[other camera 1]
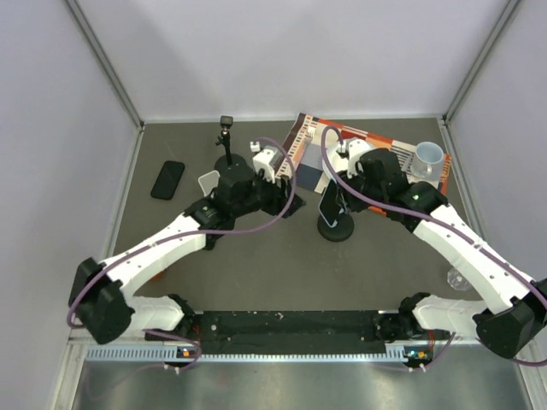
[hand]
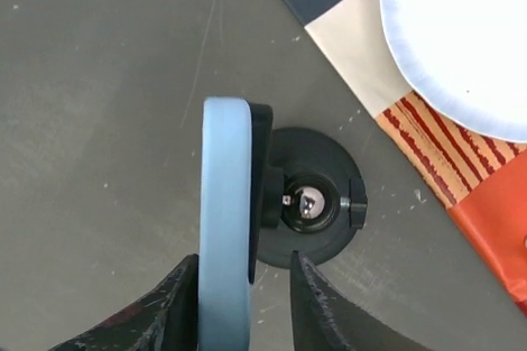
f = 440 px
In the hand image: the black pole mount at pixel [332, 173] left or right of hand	right
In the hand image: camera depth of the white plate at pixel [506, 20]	329 mm
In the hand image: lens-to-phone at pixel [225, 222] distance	113 mm
